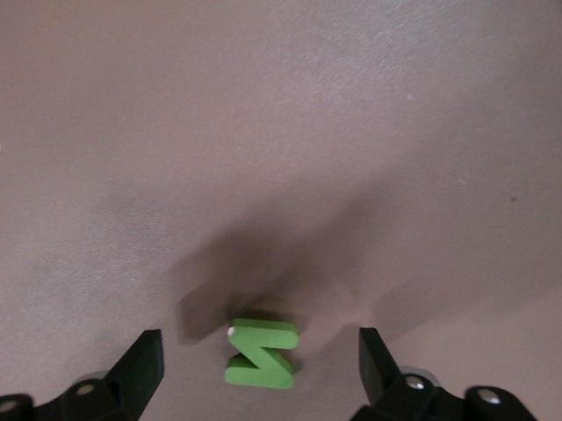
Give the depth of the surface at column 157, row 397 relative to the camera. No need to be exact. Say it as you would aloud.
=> seventeen centimetres
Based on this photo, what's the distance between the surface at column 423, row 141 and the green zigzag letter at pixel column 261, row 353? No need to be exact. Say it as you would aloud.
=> twelve centimetres
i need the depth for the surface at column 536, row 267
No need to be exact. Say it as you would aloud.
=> fifteen centimetres
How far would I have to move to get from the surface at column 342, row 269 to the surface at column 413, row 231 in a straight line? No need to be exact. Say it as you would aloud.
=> three centimetres
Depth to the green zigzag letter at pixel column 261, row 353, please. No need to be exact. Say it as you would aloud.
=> fifteen centimetres
